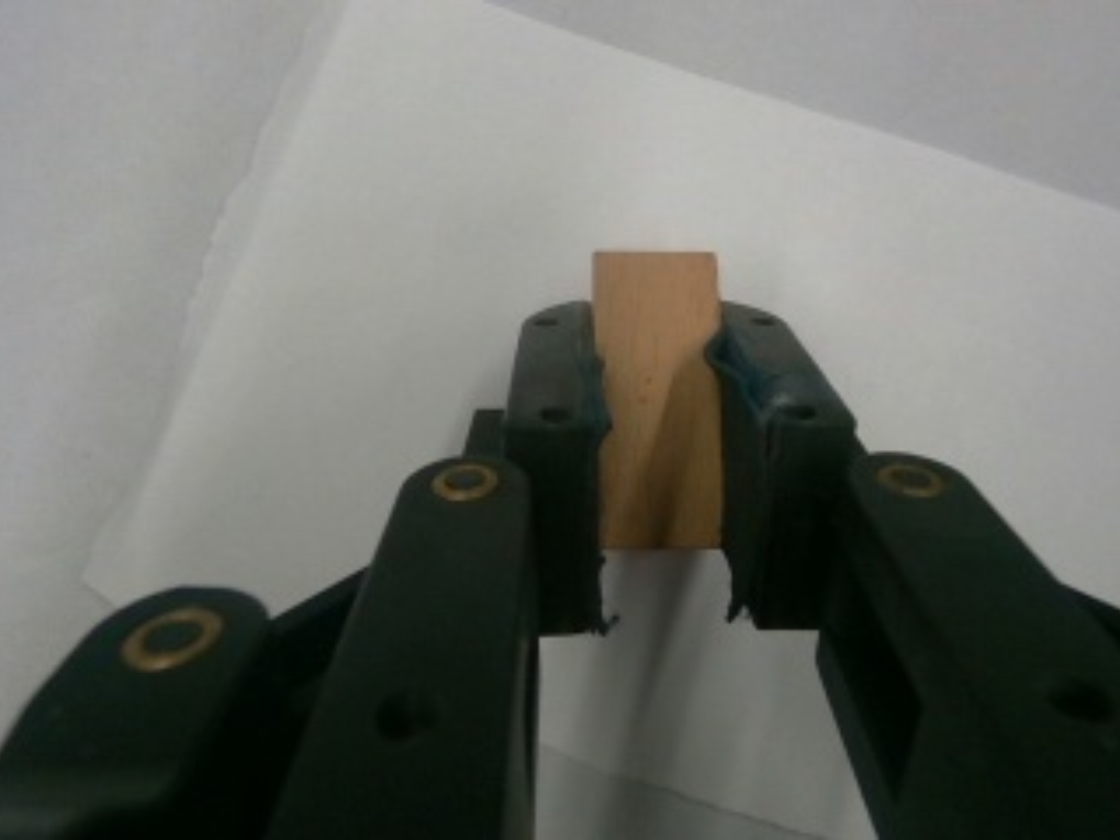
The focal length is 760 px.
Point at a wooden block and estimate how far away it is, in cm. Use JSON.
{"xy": [656, 306], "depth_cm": 9.5}
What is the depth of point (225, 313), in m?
0.110
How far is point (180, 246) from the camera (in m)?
0.111
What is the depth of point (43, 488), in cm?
10.6
